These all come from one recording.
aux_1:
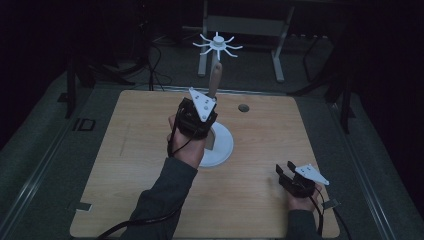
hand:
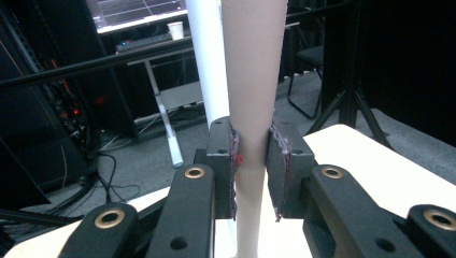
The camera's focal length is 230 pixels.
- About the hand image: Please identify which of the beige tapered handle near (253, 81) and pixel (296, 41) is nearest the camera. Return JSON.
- {"answer": "beige tapered handle near (253, 81)"}
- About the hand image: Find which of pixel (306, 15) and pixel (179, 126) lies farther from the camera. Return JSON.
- {"answer": "pixel (179, 126)"}
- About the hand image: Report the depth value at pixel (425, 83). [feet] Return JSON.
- {"answer_ft": 3.8}
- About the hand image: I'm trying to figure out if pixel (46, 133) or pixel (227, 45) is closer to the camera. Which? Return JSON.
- {"answer": "pixel (227, 45)"}
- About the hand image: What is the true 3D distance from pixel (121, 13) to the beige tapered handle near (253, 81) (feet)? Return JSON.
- {"answer_ft": 6.3}
